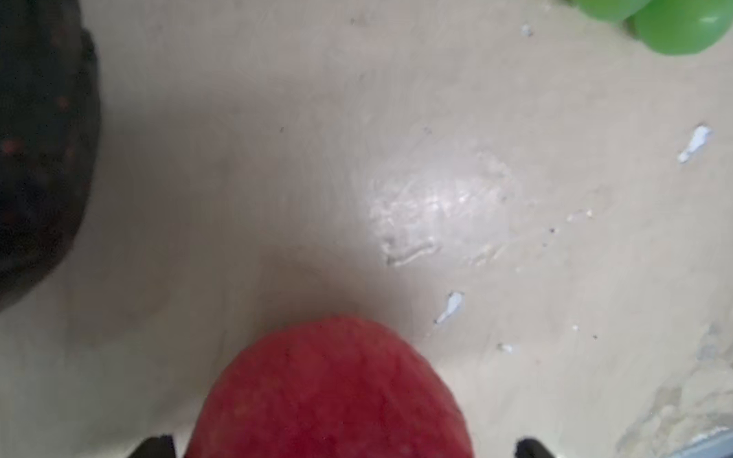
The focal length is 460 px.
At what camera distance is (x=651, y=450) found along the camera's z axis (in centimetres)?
17.2

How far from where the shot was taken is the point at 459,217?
0.386ft

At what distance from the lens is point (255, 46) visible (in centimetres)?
9.1

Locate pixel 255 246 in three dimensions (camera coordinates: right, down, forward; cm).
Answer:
(-2.6, 0.3, 10.4)

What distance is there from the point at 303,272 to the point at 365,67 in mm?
46

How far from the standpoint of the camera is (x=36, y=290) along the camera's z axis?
9.3 cm

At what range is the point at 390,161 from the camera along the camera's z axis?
0.352ft

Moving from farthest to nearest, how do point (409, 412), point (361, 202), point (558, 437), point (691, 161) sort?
1. point (558, 437)
2. point (691, 161)
3. point (361, 202)
4. point (409, 412)

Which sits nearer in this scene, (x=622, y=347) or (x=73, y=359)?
(x=73, y=359)

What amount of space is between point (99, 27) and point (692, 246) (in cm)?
16.6

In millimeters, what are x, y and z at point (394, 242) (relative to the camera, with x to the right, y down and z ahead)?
(6, 3, 114)

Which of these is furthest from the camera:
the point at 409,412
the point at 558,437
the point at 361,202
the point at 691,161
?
the point at 558,437

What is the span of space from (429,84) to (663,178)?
0.077 metres

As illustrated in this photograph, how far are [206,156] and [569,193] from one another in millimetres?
93

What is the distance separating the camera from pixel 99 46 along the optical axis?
83mm

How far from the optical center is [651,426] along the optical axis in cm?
16.8

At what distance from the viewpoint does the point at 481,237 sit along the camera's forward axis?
0.122 metres

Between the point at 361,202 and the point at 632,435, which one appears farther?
the point at 632,435

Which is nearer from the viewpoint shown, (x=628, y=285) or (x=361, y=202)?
(x=361, y=202)

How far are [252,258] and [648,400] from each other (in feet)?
0.465

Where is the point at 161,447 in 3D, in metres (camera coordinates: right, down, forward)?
(-0.042, 0.041, 0.093)

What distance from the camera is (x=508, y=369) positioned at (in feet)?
0.456

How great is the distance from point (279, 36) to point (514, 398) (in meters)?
0.117
